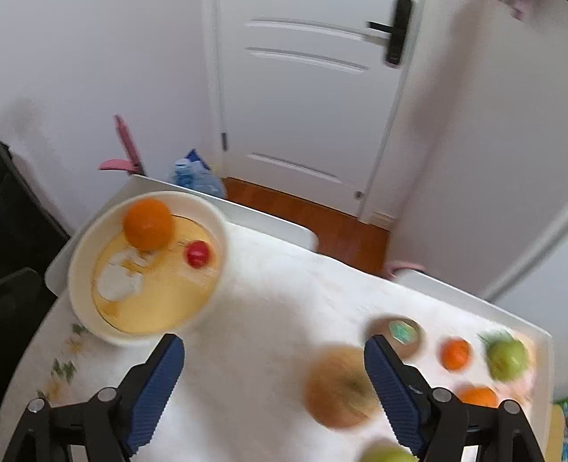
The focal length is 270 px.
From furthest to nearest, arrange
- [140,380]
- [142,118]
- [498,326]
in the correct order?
1. [142,118]
2. [498,326]
3. [140,380]

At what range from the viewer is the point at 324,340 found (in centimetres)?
25.1

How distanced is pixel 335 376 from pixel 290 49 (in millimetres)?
1083

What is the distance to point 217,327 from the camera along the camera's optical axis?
0.252 m

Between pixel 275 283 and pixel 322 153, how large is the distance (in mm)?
1023

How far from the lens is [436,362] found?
9.35 inches

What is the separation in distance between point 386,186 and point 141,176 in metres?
1.086

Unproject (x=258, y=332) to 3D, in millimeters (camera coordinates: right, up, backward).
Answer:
(-25, -98, -251)

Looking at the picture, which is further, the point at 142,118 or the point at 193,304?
the point at 142,118

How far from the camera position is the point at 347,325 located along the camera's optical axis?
0.262 meters

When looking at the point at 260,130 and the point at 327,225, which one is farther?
the point at 327,225

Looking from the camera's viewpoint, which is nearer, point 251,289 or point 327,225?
point 251,289

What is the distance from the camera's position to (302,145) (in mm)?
1212

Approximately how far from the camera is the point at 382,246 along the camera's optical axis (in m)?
1.295

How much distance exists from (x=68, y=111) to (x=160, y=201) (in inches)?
22.95

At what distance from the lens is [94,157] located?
2.231ft

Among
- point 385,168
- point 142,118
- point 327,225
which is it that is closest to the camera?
point 142,118

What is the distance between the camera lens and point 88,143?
63.5 cm

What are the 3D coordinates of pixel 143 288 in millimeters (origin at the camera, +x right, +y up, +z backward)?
(-154, -59, -265)

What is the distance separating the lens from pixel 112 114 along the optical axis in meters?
0.685

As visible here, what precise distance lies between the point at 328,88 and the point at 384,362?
1.081 meters

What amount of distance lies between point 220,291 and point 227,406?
10.8 centimetres

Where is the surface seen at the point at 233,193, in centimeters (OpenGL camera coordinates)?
(-27.3, 20.5, -145.0)
